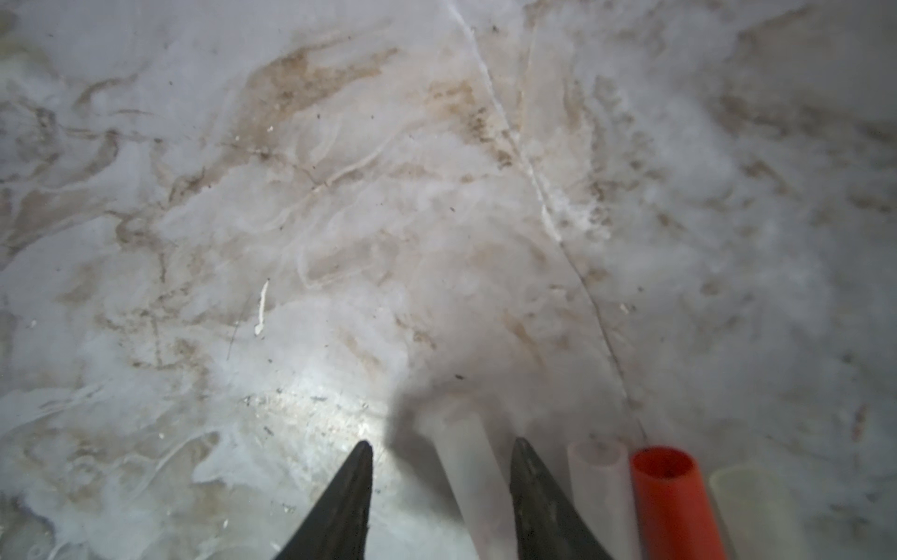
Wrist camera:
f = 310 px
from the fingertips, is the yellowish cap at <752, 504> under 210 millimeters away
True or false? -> True
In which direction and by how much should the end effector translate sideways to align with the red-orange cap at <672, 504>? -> Right by 5.6 centimeters
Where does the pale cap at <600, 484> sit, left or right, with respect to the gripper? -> Right
